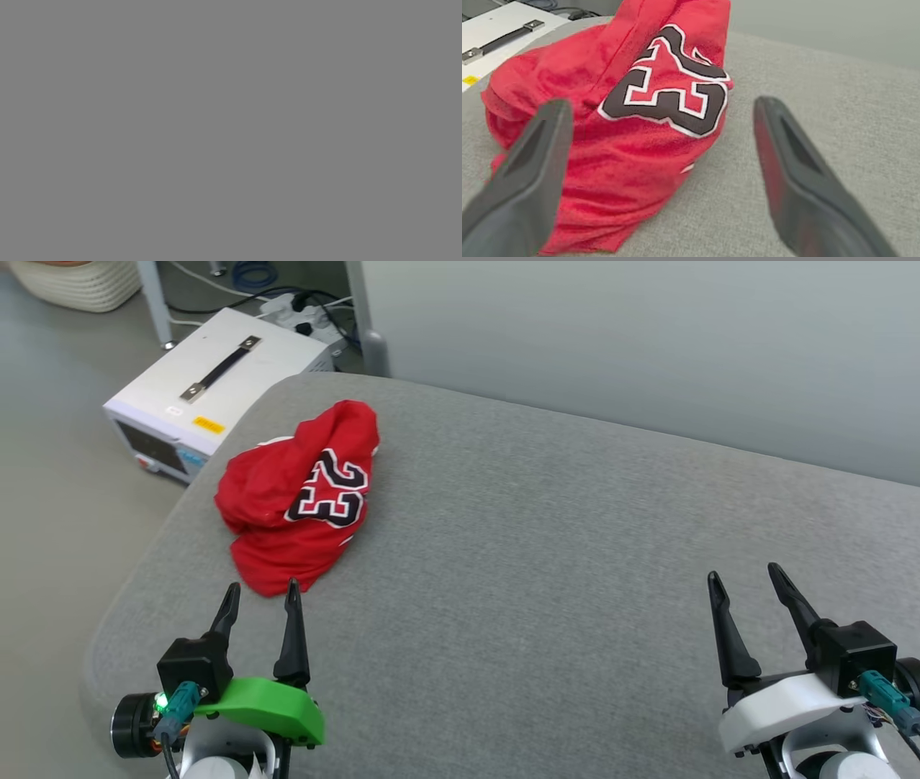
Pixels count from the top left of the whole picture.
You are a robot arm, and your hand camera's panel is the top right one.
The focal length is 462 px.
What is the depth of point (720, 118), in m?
0.298
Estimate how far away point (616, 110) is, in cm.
27.8
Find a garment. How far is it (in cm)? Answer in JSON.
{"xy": [625, 116], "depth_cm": 27.9}
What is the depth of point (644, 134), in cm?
27.6
